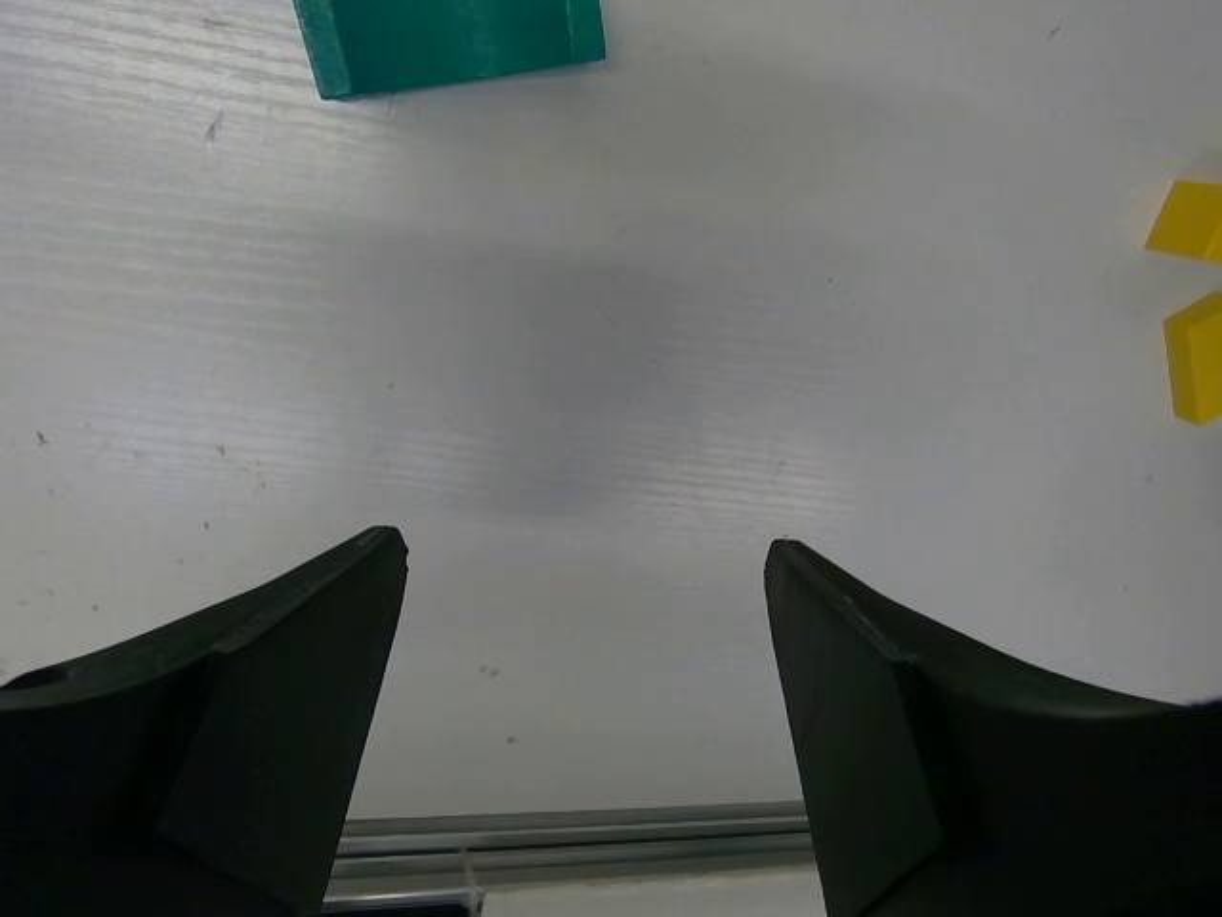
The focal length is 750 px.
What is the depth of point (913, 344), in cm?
28.2
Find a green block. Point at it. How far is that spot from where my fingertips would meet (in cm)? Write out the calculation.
Where the fingertips would meet: pixel (580, 549), depth ~ 14.9 cm
Green block: pixel (371, 46), depth ~ 18.9 cm
Forward = object depth - fingertip depth = 18.9 - 14.9 = 4.0 cm
Right of the fingertips ~ -5.5 cm
Down from the fingertips ~ -12.3 cm
Distance = sqrt(forward**2 + right**2 + down**2) = sqrt(4.0**2 + (-5.5)**2 + (-12.3)**2) = 14.1 cm
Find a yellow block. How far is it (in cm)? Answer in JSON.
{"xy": [1194, 333], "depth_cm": 29.6}
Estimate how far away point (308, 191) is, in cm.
21.7
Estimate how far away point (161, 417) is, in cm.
23.5
